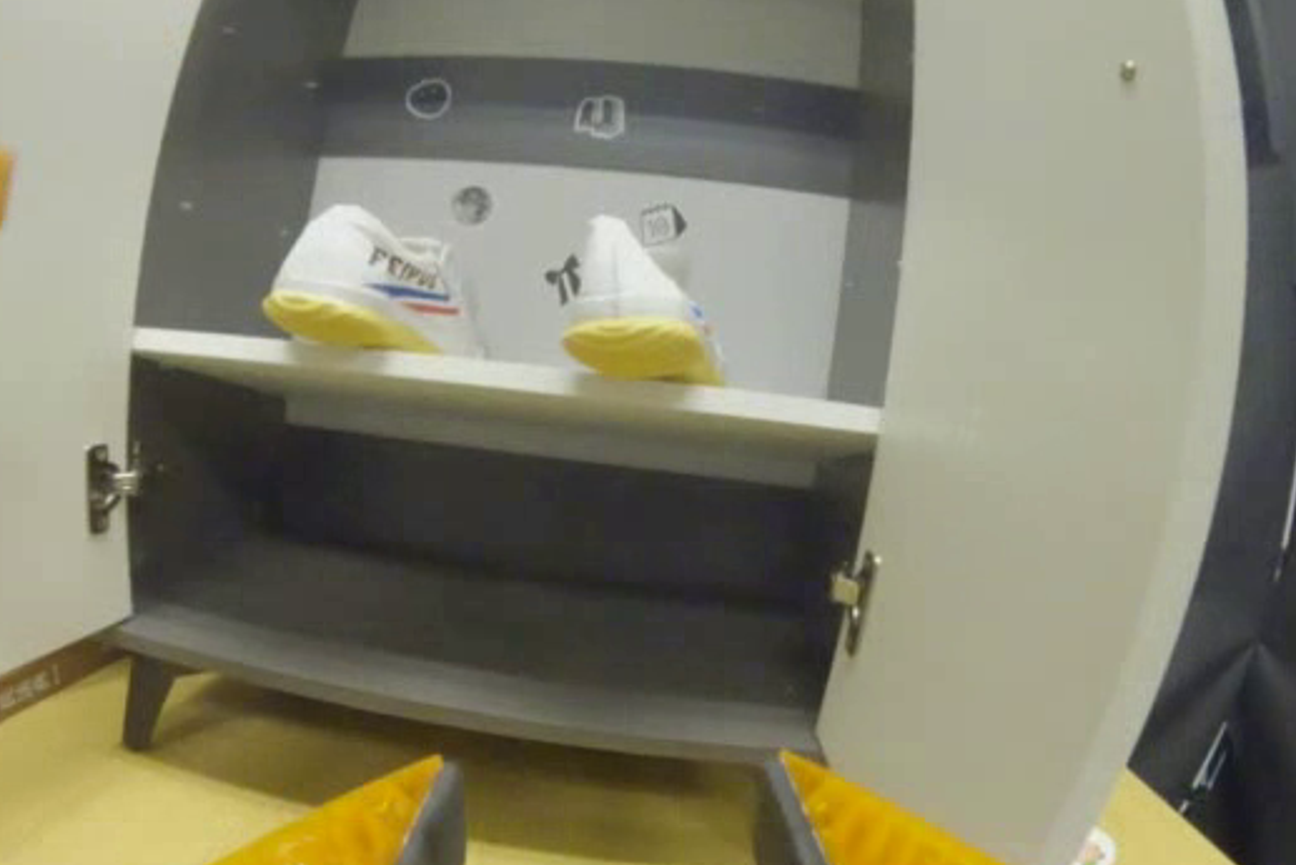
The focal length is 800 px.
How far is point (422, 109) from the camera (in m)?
0.664
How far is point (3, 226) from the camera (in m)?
0.304
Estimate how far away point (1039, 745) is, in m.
0.192
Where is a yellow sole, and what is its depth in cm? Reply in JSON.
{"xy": [632, 349], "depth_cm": 37.6}
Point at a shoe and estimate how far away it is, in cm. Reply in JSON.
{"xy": [364, 294], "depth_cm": 39.0}
